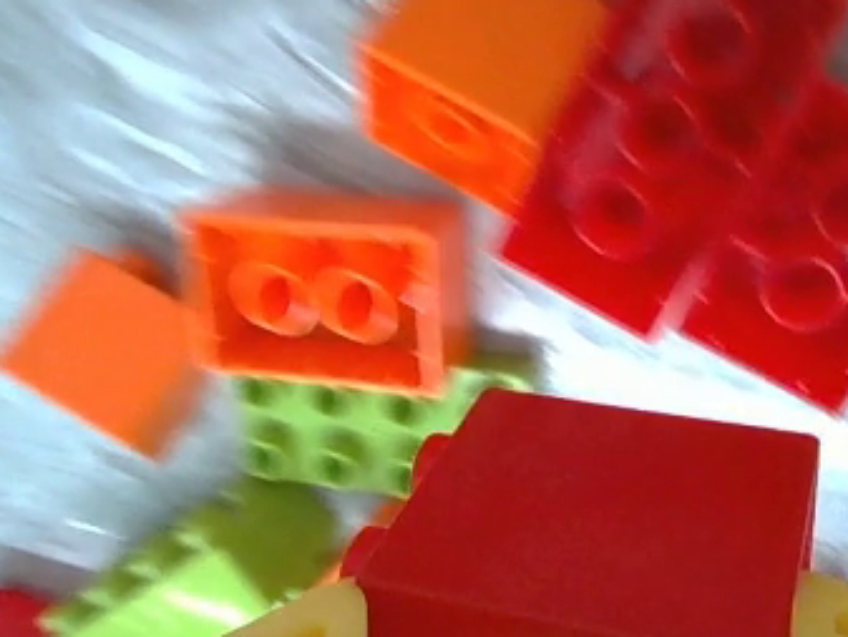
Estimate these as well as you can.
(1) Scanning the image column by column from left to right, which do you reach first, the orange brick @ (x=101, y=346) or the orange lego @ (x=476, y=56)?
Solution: the orange brick
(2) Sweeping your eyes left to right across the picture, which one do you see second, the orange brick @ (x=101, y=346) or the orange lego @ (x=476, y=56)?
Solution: the orange lego
